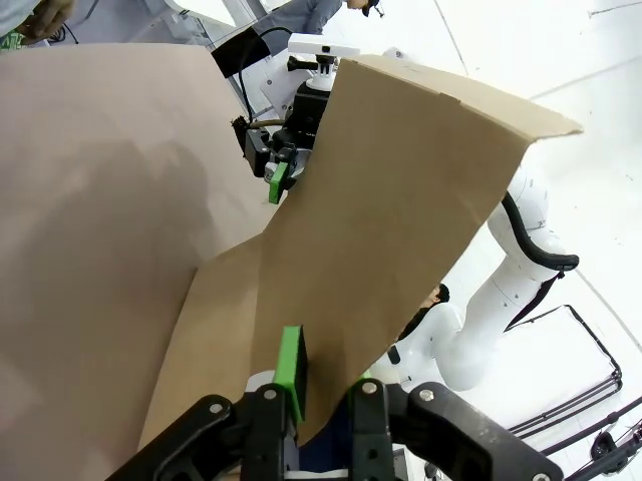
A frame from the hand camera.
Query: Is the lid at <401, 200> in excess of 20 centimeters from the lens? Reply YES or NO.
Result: NO
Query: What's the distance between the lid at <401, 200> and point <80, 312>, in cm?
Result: 20.7 centimeters
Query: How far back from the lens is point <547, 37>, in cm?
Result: 304.0 centimeters
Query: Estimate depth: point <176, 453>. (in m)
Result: 0.082 meters
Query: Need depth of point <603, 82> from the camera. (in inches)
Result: 125.1 inches
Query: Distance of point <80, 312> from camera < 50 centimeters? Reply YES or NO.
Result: YES
